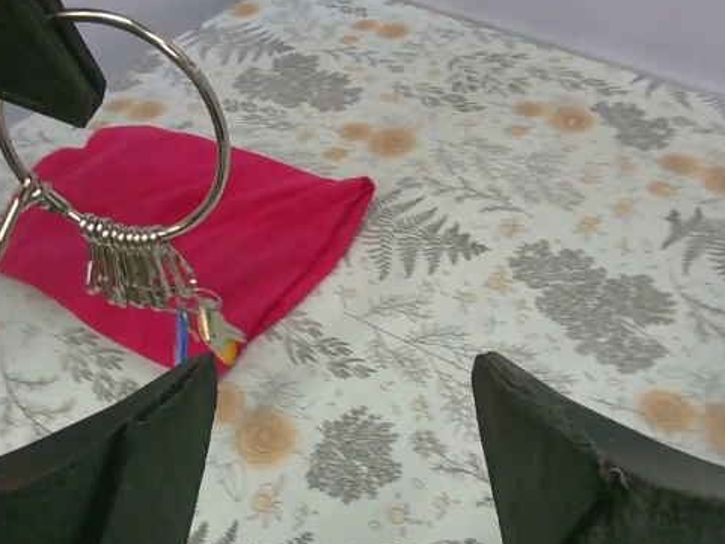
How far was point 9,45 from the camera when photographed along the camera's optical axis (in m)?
0.18

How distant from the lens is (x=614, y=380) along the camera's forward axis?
38.0cm

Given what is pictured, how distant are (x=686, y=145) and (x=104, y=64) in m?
0.68

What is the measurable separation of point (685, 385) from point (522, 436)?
0.32m

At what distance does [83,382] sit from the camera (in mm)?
412

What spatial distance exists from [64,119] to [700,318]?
0.40m

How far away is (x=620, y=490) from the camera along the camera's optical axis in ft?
0.23

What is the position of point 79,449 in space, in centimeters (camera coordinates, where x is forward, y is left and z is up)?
(8.3, 4.1, -2.6)

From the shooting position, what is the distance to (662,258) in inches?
17.51

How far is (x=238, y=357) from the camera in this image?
1.362 ft

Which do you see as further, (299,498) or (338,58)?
(338,58)

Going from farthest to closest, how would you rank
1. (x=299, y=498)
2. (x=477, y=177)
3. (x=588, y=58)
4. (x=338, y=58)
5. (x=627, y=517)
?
(x=338, y=58), (x=588, y=58), (x=477, y=177), (x=299, y=498), (x=627, y=517)

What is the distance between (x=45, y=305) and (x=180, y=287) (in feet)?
0.94

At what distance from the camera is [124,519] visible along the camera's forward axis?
0.09 metres

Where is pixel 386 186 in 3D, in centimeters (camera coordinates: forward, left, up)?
(52.5, -2.1, 7.6)

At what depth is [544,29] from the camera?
684 mm

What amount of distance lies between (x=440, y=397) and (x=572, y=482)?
301mm

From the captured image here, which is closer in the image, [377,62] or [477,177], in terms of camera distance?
[477,177]

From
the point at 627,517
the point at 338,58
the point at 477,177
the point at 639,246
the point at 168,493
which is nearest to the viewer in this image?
the point at 627,517

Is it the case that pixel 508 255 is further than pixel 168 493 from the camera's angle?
Yes

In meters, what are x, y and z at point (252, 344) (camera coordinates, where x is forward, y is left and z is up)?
(0.422, 0.079, -0.052)

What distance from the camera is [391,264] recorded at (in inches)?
18.24

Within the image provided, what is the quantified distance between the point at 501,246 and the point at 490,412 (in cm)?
34.4
